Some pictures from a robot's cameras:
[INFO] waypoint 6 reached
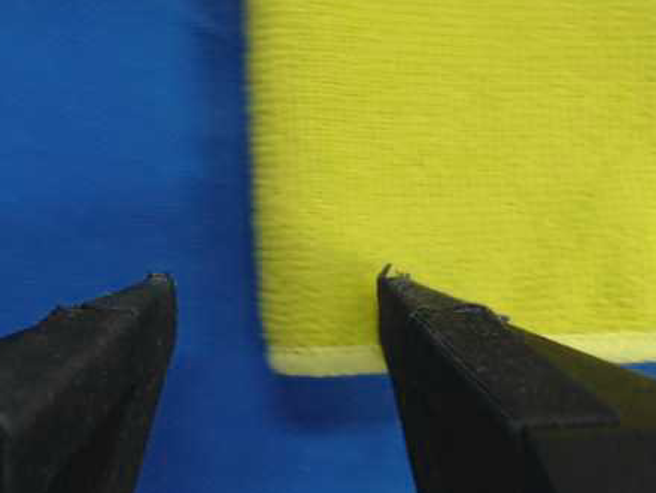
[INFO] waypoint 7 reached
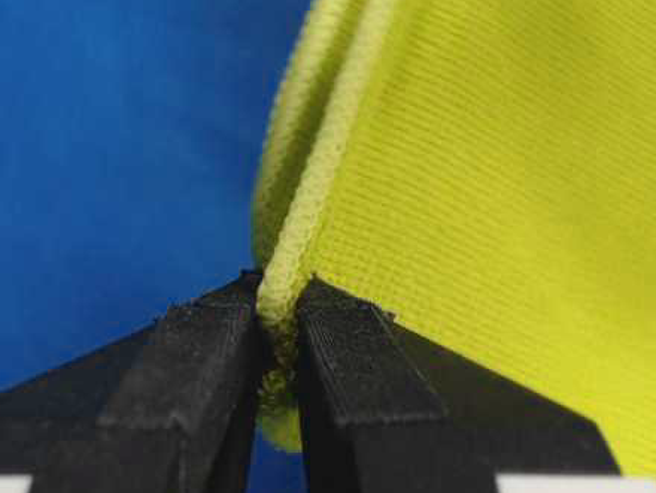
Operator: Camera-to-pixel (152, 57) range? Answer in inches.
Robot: The camera is 8.8 in from pixel (152, 57).
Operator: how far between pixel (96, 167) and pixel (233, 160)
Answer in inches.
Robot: Around 1.3 in, point to point.
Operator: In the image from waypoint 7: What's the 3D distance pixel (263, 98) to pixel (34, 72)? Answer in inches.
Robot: Around 2.3 in, point to point.
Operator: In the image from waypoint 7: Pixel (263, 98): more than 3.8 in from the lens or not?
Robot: yep
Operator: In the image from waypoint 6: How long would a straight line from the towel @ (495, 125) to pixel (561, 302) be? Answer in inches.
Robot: Looks like 1.4 in.
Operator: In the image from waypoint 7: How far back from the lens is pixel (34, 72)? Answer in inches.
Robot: About 9.0 in from the camera.
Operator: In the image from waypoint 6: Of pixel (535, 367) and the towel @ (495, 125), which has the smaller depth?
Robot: Pixel (535, 367), I think.
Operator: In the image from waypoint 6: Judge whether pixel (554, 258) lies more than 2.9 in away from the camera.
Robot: yep
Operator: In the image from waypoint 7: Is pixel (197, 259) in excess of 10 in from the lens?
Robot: nope
